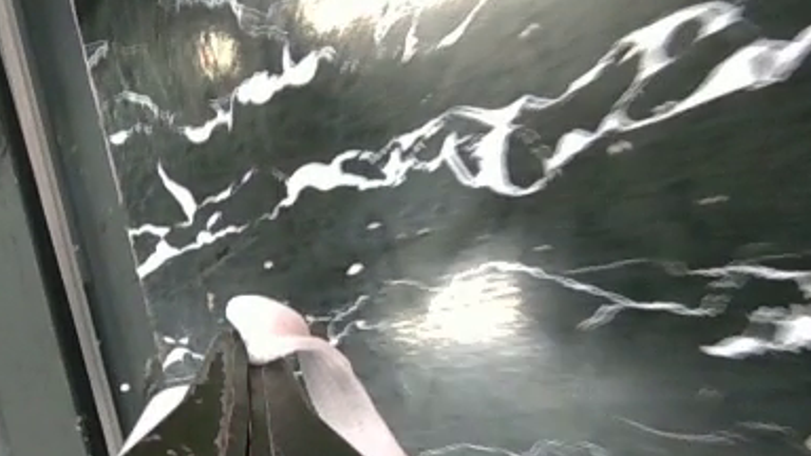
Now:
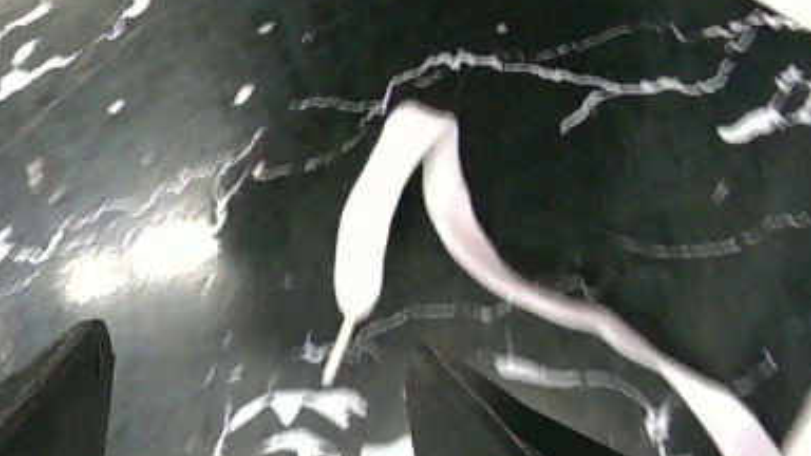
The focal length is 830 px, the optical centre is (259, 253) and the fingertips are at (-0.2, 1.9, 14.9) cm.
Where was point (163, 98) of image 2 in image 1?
[300, 263]
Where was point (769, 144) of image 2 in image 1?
[751, 363]
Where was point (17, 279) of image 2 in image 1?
[192, 370]
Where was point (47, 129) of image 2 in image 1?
[222, 272]
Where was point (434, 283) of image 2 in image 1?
[477, 426]
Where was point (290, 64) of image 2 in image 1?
[388, 253]
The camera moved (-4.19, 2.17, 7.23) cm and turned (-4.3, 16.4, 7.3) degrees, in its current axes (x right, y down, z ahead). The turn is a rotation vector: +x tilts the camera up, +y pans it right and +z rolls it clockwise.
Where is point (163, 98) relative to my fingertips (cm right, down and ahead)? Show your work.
In image 1: (300, 263)
Lens distortion: small
With the camera's turn undone = (300, 263) rotated by (4.3, -16.4, -7.3) degrees = (56, 210)
Disparity in y = 210 - 98 = 112 px
Pixels from centre = 210 - 253 = -43 px
Depth = (focal length × move down - pixels from centre × move ahead) / disparity = (830 × 2.17 - (-43) × 7.23) / 112 = (1801.1 - (-310.89)) / 112 = 2111.99 / 112 = 18.9 cm
Right of the camera = (x - centre x) × depth / focal length = (163 - 259) × 18.9 / 830 = -2.2 cm
Down from the camera = (y - centre y) × depth / focal length = (98 - 253) × 18.9 / 830 = -3.5 cm
From the fingertips = (right, down, depth) - fingertips = (-2.2, -3.5, 18.9) - (-0.2, 1.9, 14.9) = (-2.0, -5.4, 4.0) cm
Would the fingertips close on that exact spot? no
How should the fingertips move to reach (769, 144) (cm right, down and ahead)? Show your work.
In image 1: (751, 363)
Lens distortion: small
With the camera's turn undone = (751, 363) rotated by (4.3, -16.4, -7.3) degrees = (474, 249)
Disparity in x = 474 - 769 = -295 px
Pixels from centre = 474 - 259 = 215 px
Depth = (focal length × move right - pixels from centre × move ahead) / disparity = (830 × (-4.19) - 215 × 7.23) / (-295) = (-3477.7 - 1554.45) / (-295) = -5032.15 / (-295) = 17.1 cm
Right of the camera = (x - centre x) × depth / focal length = (769 - 259) × 17.1 / 830 = 10.5 cm
Down from the camera = (y - centre y) × depth / focal length = (144 - 253) × 17.1 / 830 = -2.2 cm
From the fingertips = (right, down, depth) - fingertips = (10.5, -2.2, 17.1) - (-0.2, 1.9, 14.9) = (10.7, -4.1, 2.2) cm
Would the fingertips close on that exact spot? no
